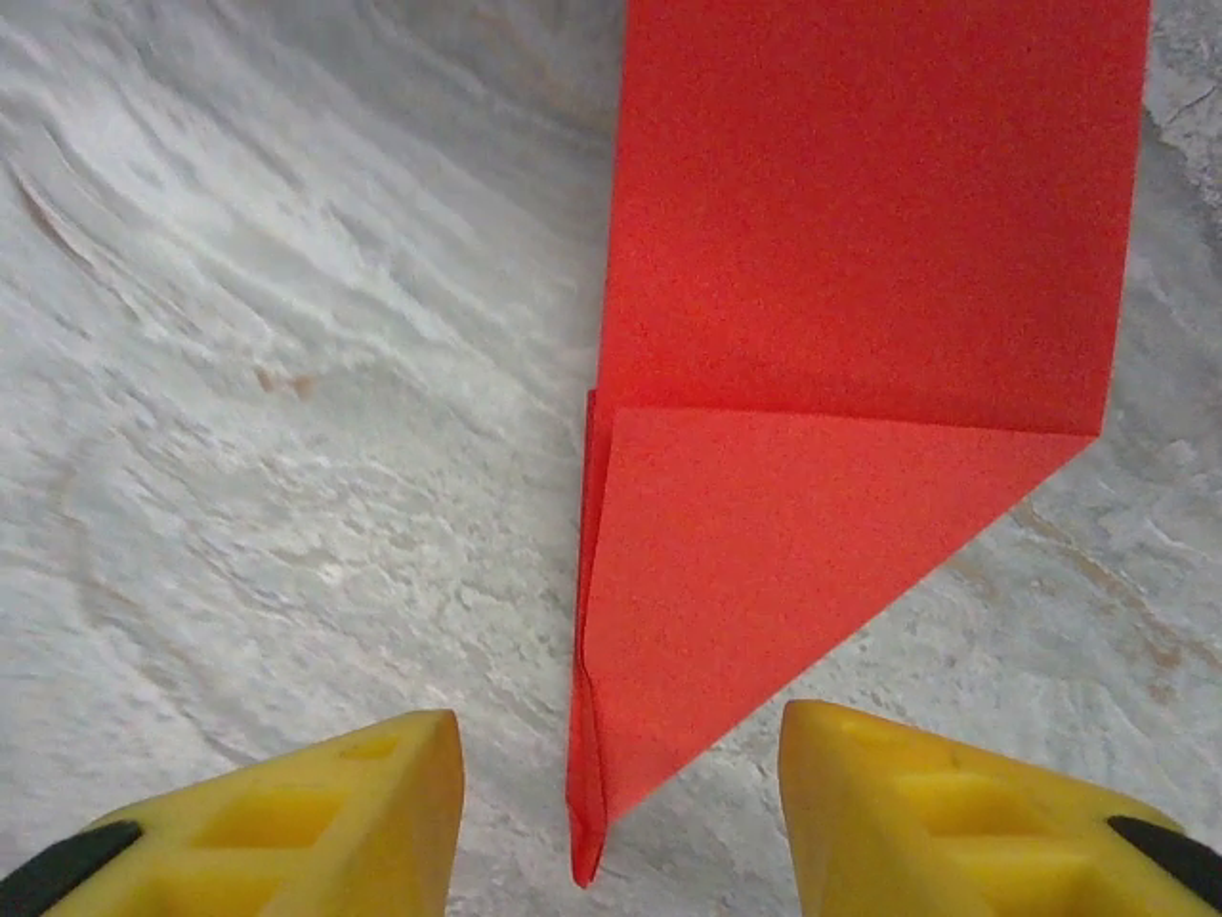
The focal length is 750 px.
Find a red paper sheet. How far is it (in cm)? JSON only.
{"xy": [871, 205], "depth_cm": 14.1}
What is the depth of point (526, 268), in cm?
14.7
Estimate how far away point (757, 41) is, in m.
0.14
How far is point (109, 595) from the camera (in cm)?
15.4
